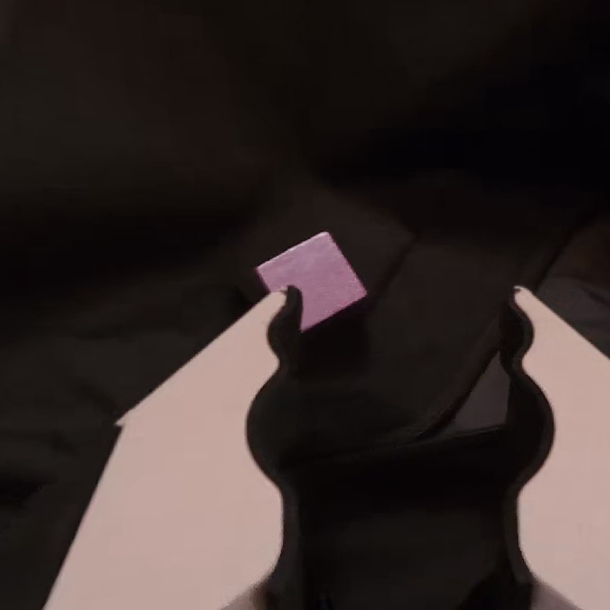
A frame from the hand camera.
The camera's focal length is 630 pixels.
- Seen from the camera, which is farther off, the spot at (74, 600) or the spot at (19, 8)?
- The spot at (19, 8).
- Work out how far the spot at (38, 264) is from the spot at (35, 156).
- 29 mm.
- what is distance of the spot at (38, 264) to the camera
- 184 mm.
